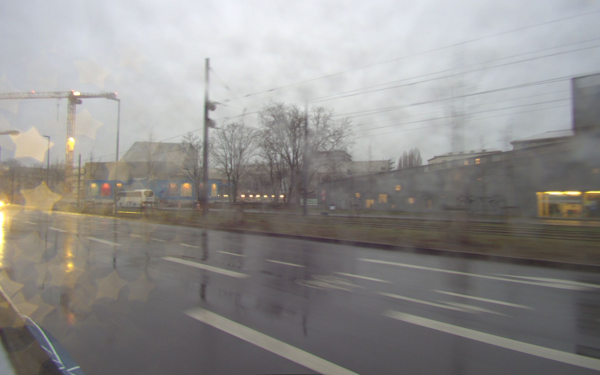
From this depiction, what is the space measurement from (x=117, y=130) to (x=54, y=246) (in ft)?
53.3

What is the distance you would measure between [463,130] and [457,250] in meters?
3.47

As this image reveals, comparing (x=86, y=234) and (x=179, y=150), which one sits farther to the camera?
(x=179, y=150)

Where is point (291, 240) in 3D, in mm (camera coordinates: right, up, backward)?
(-315, -1818, -10967)

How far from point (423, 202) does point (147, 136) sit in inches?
1292

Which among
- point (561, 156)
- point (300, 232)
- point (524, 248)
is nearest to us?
point (524, 248)

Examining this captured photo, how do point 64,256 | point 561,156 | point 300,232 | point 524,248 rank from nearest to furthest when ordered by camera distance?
1. point 64,256
2. point 524,248
3. point 300,232
4. point 561,156

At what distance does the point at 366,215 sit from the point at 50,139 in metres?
39.3

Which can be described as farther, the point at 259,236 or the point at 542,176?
the point at 542,176

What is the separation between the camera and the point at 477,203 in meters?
36.0

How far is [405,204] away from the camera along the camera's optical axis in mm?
41929

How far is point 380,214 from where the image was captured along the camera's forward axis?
4045 centimetres

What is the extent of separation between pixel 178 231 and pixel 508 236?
46.8ft

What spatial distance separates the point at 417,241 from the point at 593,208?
30426mm

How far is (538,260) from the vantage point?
276 inches

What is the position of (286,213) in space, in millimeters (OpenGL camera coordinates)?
(-2032, -3727, -46048)

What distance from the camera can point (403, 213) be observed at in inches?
1653

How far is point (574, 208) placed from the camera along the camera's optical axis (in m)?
30.3

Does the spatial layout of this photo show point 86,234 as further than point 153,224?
No

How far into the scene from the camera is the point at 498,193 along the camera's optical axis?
3472 centimetres

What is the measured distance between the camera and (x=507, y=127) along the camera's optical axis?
17.9m

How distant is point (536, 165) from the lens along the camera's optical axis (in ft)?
107

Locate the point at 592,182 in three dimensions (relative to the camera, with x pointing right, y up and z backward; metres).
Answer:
(27.32, 0.49, -29.55)
